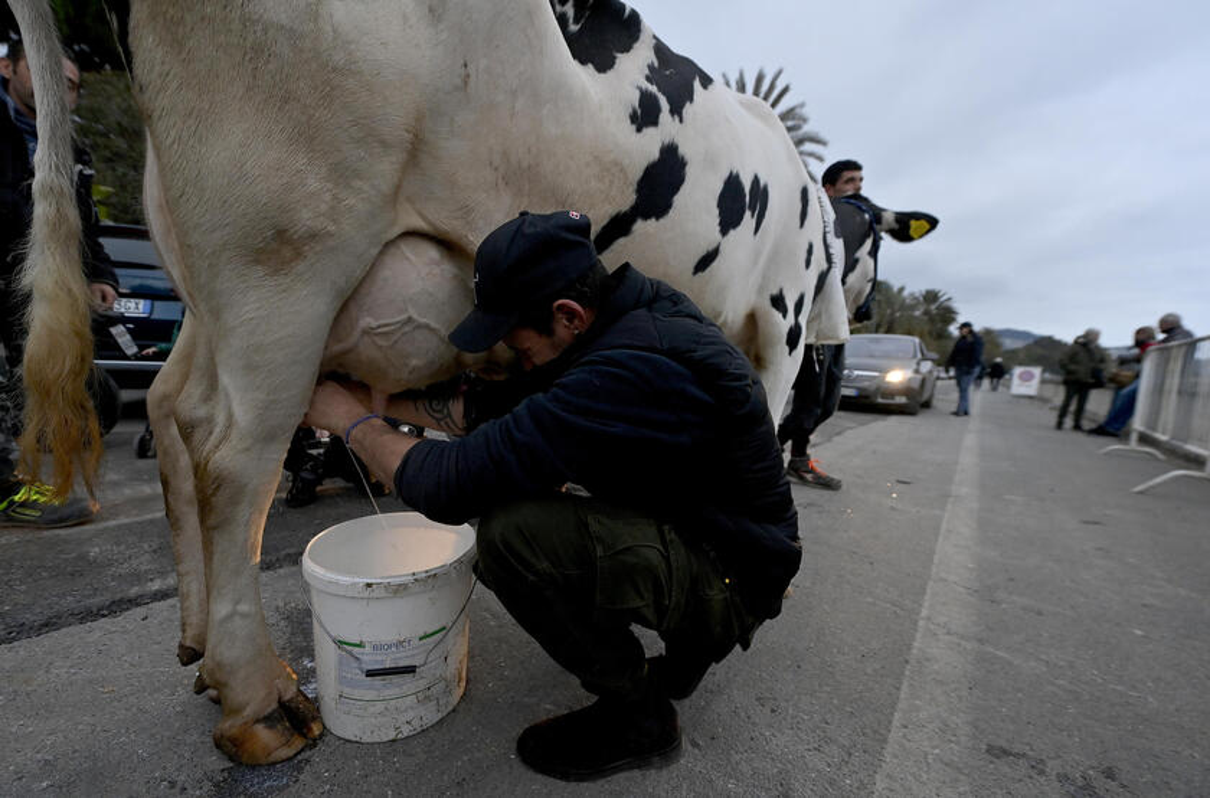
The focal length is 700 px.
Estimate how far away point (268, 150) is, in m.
1.051
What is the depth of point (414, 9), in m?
1.098
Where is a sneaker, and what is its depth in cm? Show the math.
Location: (604, 739)
Opposite edges: (517, 754), (679, 726)
Span in pixels = sqrt((679 - 517)^2 + (754 - 726)^2) = 164 px
True span: about 27.3 cm
Distance from the camera = focal length * true span / span in pixels = 700 * 27.3 / 164 = 116.5 cm
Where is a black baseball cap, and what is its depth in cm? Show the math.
Location: (523, 271)
Opposite edges: (454, 344), (579, 213)
Span in pixels = sqrt((579 - 454)^2 + (344 - 213)^2) = 181 px
True span: about 27.9 cm
Distance from the camera = focal length * true span / span in pixels = 700 * 27.9 / 181 = 107.9 cm
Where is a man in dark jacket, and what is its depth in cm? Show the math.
Location: (599, 484)
Opposite edges: (513, 221), (677, 748)
Span in pixels = sqrt((677 - 513)^2 + (748 - 221)^2) = 552 px
True span: about 88.0 cm
Distance from the camera = focal length * true span / span in pixels = 700 * 88.0 / 552 = 111.6 cm
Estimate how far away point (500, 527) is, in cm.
109.3
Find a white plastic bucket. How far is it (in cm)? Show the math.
Location: (389, 622)
Opposite edges: (381, 741), (398, 513)
Span in pixels = sqrt((398 - 381)^2 + (741 - 513)^2) = 229 px
True span: about 38.4 cm
Distance from the camera = focal length * true span / span in pixels = 700 * 38.4 / 229 = 117.4 cm
